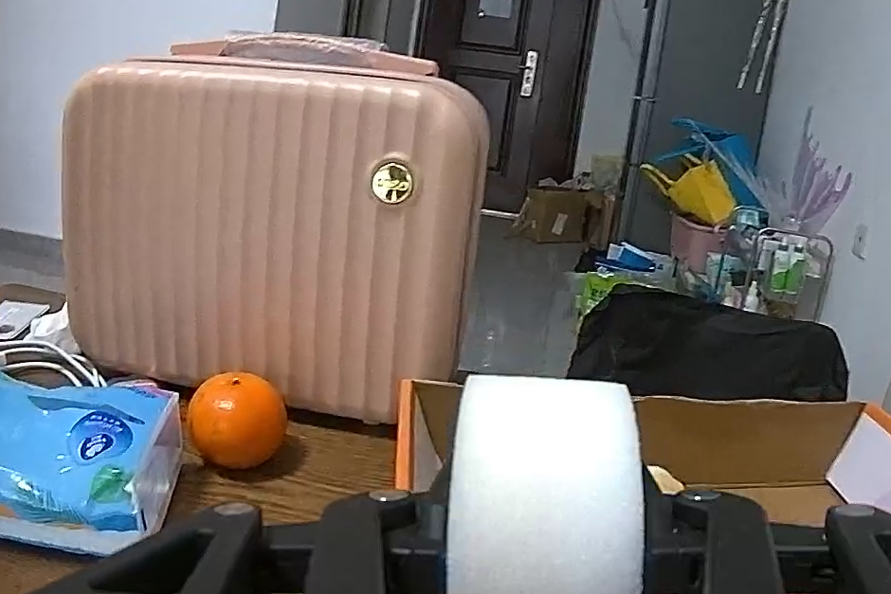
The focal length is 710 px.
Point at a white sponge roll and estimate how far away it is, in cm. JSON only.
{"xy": [542, 510], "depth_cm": 10.0}
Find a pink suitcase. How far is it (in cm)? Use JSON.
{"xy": [272, 216], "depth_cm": 42.5}
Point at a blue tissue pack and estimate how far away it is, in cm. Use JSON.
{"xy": [49, 462], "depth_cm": 28.4}
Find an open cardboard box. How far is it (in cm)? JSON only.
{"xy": [751, 443], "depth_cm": 46.5}
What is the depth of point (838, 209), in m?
2.013
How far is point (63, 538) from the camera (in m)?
0.281
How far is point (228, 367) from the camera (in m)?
0.456
